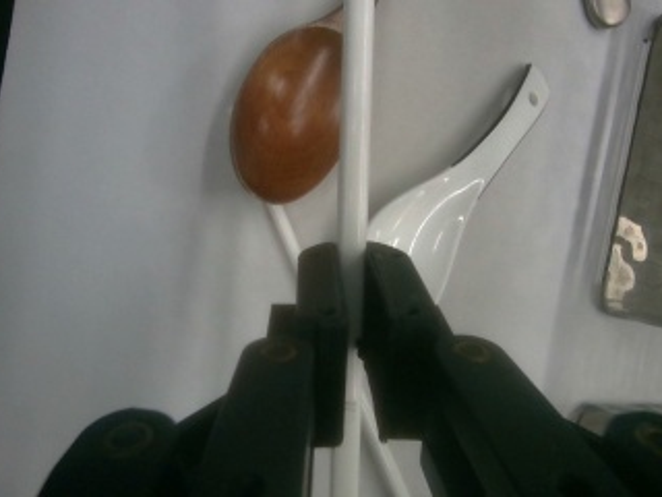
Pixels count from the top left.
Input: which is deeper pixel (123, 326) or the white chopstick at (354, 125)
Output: Pixel (123, 326)
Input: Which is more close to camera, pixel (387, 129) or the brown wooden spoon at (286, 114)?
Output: The brown wooden spoon at (286, 114)
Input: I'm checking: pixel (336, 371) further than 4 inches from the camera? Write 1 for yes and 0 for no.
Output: 0
